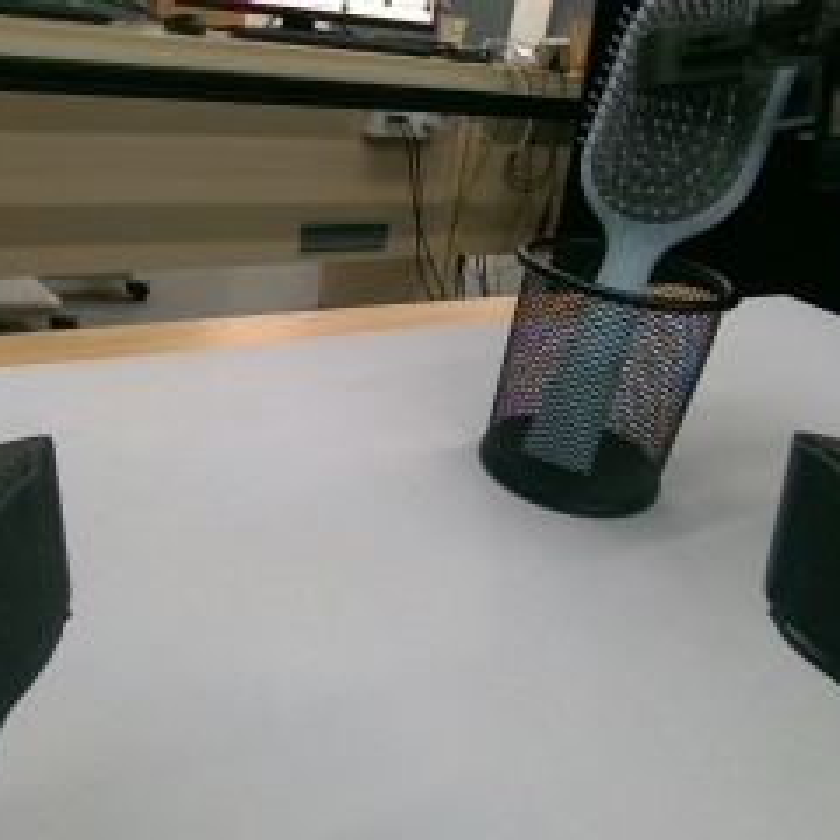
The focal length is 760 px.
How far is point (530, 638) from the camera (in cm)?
25.2
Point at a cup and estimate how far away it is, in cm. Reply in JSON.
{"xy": [607, 344], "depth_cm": 29.1}
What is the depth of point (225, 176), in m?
1.443
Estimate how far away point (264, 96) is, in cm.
108.4
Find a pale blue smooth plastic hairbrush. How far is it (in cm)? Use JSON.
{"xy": [673, 141], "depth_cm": 30.6}
